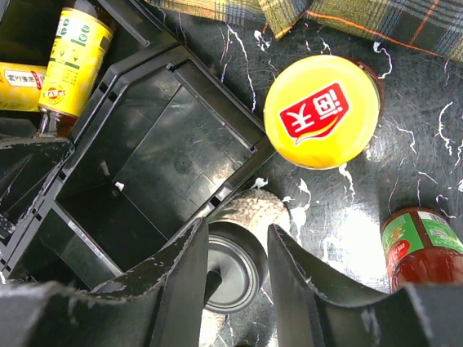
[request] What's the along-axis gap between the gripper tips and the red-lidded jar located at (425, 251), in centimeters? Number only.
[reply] 1.3
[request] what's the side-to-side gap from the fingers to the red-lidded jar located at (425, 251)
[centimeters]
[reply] right: 11.5
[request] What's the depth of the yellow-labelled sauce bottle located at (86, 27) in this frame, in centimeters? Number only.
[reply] 27.2
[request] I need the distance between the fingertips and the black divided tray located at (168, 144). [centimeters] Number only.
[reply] 19.8
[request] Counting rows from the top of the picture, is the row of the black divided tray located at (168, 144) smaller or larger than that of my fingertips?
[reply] smaller
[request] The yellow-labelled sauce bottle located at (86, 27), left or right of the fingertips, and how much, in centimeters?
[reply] left: 12.8
